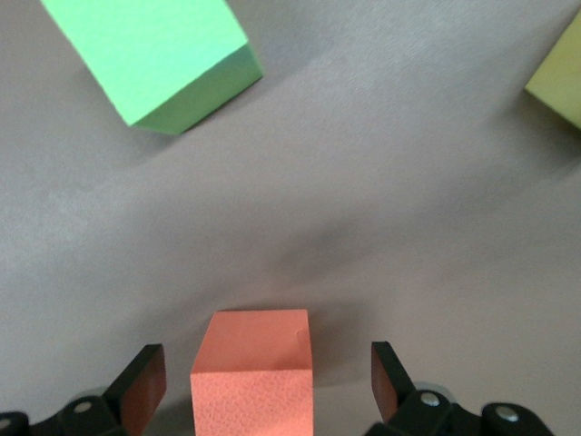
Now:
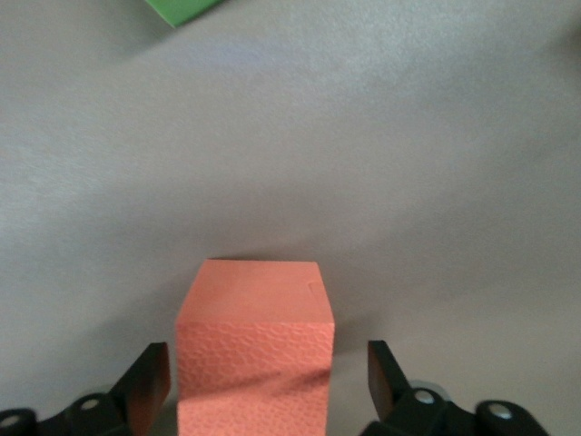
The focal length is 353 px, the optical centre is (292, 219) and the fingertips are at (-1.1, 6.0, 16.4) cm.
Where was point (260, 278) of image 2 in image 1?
[257, 329]
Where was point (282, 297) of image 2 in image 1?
[275, 346]
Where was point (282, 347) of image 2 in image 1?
[272, 390]
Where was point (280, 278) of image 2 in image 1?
[274, 327]
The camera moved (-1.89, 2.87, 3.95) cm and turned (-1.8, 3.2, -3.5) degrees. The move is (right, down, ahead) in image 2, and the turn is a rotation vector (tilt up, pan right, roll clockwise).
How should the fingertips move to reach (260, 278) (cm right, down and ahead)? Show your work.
In image 1: (257, 329)
Lens distortion: small
With the camera's turn undone = (257, 329) rotated by (1.8, -3.2, 3.5) degrees = (231, 315)
Shift in y = 315 - 278 = 37 px
Pixels from centre = 315 - 219 = 96 px
Depth = (focal length * move down - pixels from centre * move ahead) / shift = (353 * 2.87 - 96 * 3.95) / 37 = (1013.11 - 379.2) / 37 = 633.91 / 37 = 17.1 cm
Right of the camera = (x - centre x) * depth / focal length = (260 - 292) * 17.1 / 353 = -1.6 cm
Down from the camera = (y - centre y) * depth / focal length = (278 - 219) * 17.1 / 353 = 2.9 cm
From the fingertips = (right, down, depth) - fingertips = (-1.6, 2.9, 17.1) - (-1.1, 6.0, 16.4) = (-0.5, -3.1, 0.7) cm
Between the fingers? no
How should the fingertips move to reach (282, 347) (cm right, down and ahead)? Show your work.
In image 1: (272, 390)
Lens distortion: small
With the camera's turn undone = (272, 390) rotated by (1.8, -3.2, 3.5) degrees = (243, 375)
Shift in x = 243 - 282 = -39 px
Pixels from centre = 243 - 292 = -49 px
Depth = (focal length * move right - pixels from centre * move ahead) / shift = (353 * (-1.89) - (-49) * 3.95) / (-39) = (-667.17 - (-193.55)) / (-39) = -473.62 / (-39) = 12.1 cm
Right of the camera = (x - centre x) * depth / focal length = (282 - 292) * 12.1 / 353 = -0.3 cm
Down from the camera = (y - centre y) * depth / focal length = (347 - 219) * 12.1 / 353 = 4.4 cm
From the fingertips = (right, down, depth) - fingertips = (-0.3, 4.4, 12.1) - (-1.1, 6.0, 16.4) = (0.8, -1.6, -4.3) cm
Between the fingers? no
